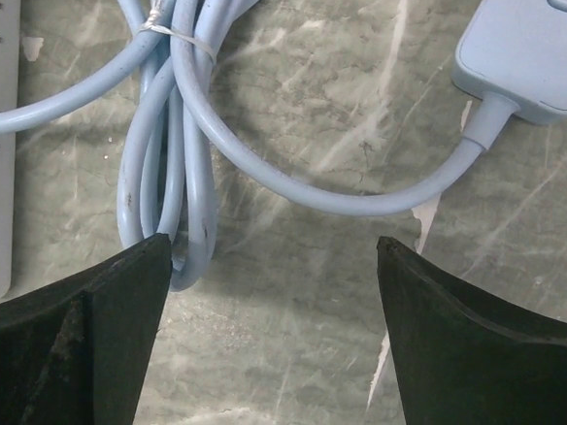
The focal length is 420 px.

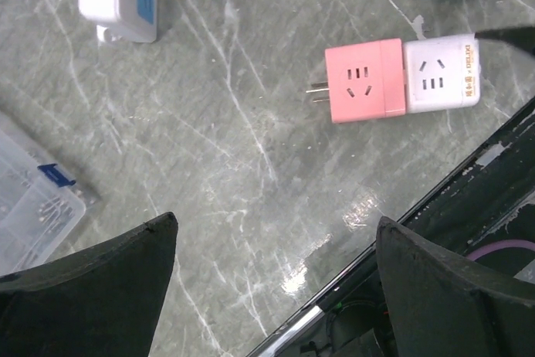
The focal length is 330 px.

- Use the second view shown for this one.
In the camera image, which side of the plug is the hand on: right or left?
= left
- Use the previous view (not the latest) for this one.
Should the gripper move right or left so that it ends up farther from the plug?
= left
